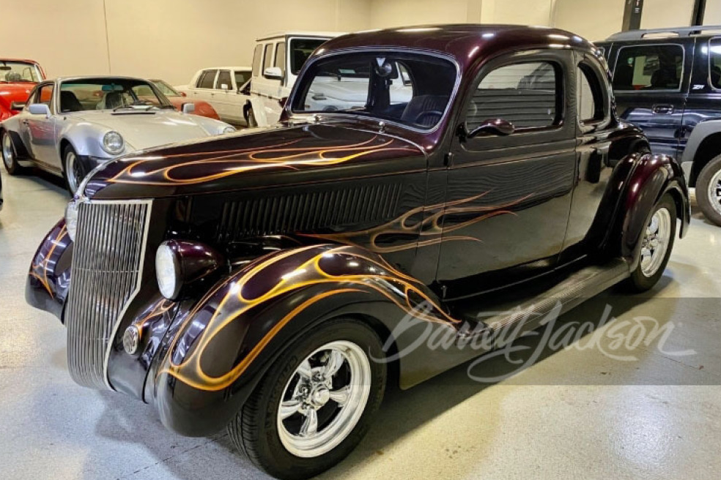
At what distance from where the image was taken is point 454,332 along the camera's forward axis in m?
2.31

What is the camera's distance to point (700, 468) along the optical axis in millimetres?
2107

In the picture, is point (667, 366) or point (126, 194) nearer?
point (126, 194)

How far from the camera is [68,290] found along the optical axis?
237 cm

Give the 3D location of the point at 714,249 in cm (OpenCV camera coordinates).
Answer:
(323, 8, 486)

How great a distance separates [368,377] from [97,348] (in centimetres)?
105

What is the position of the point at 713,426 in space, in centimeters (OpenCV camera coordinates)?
(158, 84, 238)

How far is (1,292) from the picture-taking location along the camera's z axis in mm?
3649

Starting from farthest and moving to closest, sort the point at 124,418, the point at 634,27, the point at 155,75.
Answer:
the point at 155,75
the point at 634,27
the point at 124,418

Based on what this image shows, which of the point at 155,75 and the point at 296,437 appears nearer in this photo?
the point at 296,437

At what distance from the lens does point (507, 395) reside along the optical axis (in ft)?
8.49

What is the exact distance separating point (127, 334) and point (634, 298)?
333 cm

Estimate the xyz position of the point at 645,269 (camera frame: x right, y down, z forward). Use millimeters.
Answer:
(2022, 210, 3766)

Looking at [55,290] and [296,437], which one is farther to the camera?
[55,290]

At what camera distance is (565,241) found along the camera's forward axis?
3.23 m

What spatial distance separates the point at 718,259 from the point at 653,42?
2.71m

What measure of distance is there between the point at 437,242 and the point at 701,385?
156cm

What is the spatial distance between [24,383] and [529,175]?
9.08ft

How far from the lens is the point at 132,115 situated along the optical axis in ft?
19.7

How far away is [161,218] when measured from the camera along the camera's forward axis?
6.35ft

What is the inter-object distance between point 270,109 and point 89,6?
6785 mm

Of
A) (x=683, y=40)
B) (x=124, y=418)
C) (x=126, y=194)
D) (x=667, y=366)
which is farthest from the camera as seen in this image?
(x=683, y=40)

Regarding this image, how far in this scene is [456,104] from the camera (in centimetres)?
245
